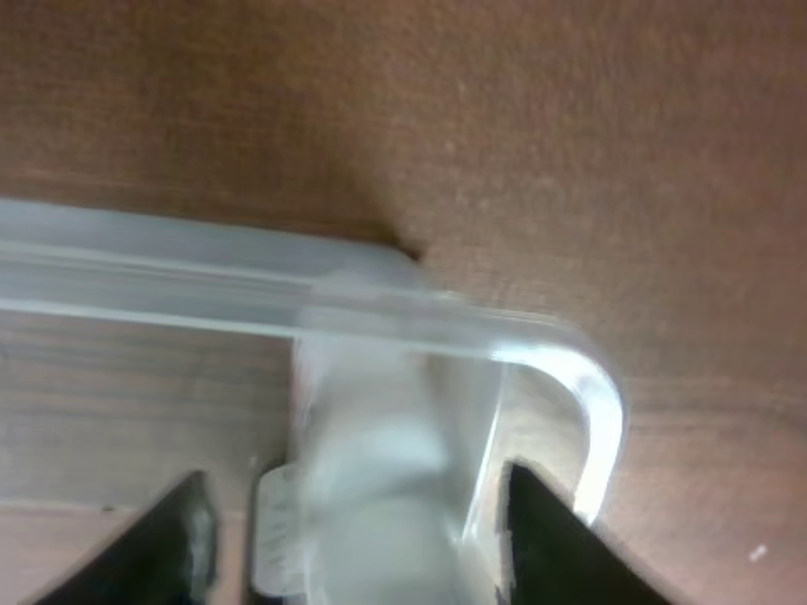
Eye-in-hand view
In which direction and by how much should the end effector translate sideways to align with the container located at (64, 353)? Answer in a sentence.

The side-to-side move that centers the gripper on the container located at (64, 353) is 92 millimetres left.

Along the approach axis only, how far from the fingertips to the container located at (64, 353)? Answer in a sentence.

Depth-wise, along the approach, the container located at (64, 353) lies in front of the fingers by 87 millimetres.

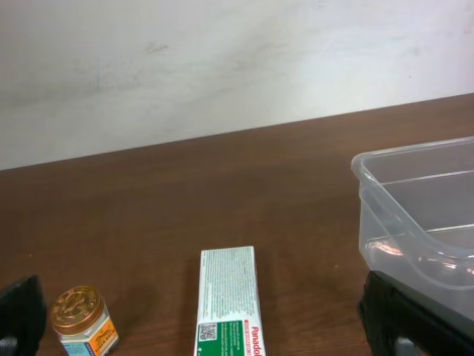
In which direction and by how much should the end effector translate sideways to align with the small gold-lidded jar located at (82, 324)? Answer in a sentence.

The side-to-side move that centers the gripper on the small gold-lidded jar located at (82, 324) is 90 millimetres left.

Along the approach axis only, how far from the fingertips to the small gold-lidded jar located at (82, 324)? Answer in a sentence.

Depth-wise, along the approach, the small gold-lidded jar located at (82, 324) lies in front of the fingers by 95 millimetres.

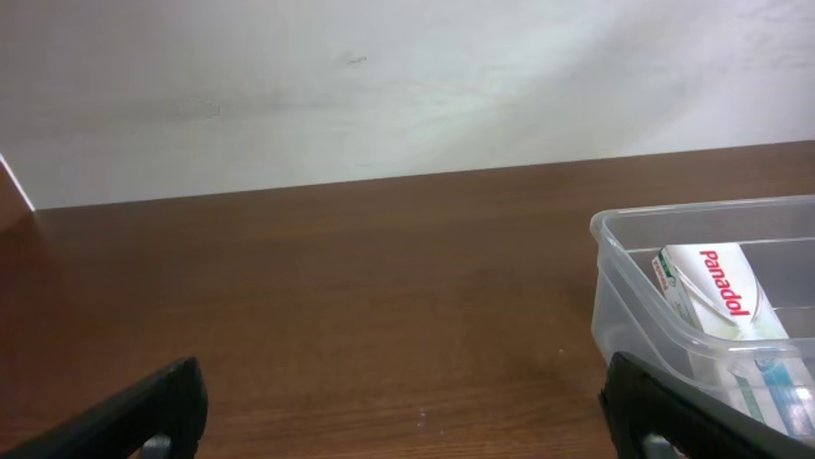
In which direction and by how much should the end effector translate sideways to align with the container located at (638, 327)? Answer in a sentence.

The side-to-side move that centers the gripper on the container located at (638, 327) is 131 millimetres right.

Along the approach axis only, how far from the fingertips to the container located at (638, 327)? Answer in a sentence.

Depth-wise, along the approach, the container located at (638, 327) lies in front of the fingers by 114 millimetres.

